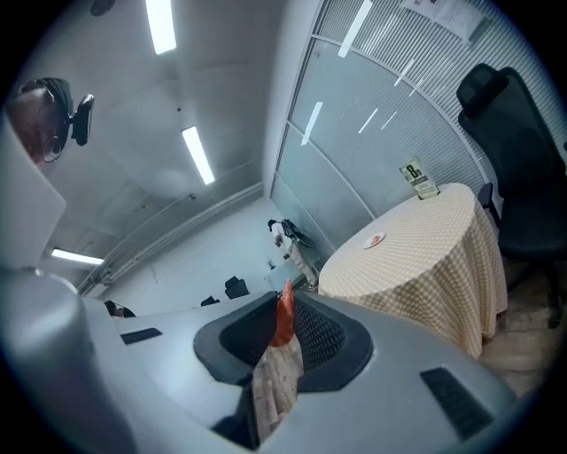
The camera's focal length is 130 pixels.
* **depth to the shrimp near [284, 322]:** 10 centimetres
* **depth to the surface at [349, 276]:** 57 centimetres
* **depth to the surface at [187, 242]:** 300 centimetres
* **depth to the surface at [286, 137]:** 180 centimetres
